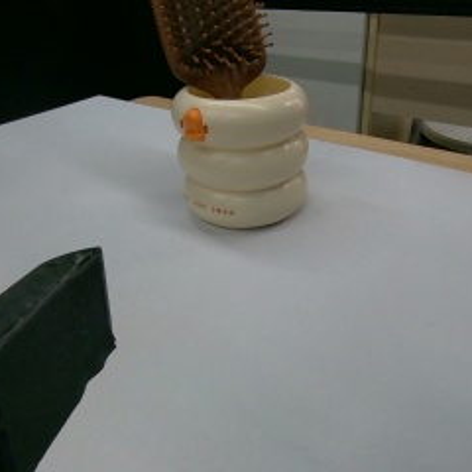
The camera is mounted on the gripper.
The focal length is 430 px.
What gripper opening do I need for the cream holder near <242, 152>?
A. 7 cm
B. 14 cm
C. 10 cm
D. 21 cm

C.

